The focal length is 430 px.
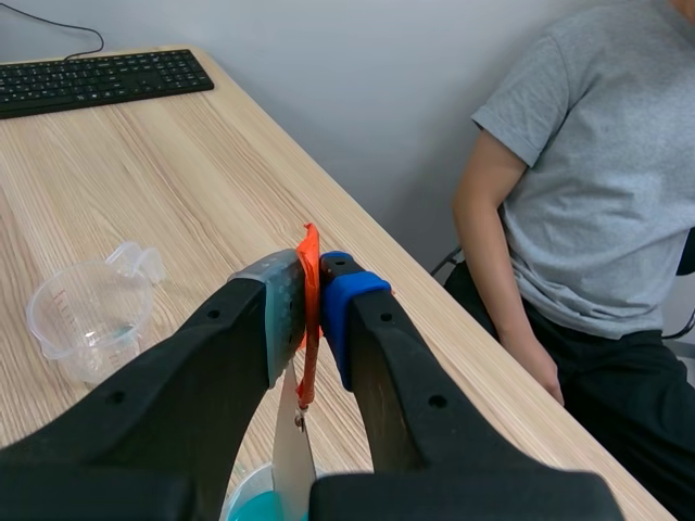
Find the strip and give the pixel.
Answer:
(291, 445)

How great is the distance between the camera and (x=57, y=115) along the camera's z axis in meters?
0.613

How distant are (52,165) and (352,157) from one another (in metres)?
0.600

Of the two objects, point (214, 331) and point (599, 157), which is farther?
point (599, 157)

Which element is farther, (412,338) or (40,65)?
(40,65)

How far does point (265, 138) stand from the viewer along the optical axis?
2.251ft

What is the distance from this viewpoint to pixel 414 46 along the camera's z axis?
0.802 m

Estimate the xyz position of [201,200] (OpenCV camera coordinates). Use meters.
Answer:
(-0.205, -0.078, 0.571)

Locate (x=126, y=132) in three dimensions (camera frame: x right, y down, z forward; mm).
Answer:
(-336, -185, 622)

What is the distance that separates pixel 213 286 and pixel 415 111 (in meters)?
0.609

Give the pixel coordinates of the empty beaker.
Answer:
[91,316]

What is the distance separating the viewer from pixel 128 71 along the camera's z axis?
69.6 cm

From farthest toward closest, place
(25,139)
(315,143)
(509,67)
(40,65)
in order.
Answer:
(315,143)
(509,67)
(40,65)
(25,139)

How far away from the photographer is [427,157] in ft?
3.218

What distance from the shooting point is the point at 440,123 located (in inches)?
36.05

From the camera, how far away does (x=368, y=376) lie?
3.46 inches

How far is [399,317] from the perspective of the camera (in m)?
0.091

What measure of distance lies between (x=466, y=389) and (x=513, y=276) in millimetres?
349

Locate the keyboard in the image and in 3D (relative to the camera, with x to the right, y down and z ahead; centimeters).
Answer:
(103, 77), at (-40.0, -28.9, 67.0)

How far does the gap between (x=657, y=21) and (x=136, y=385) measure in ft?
2.803
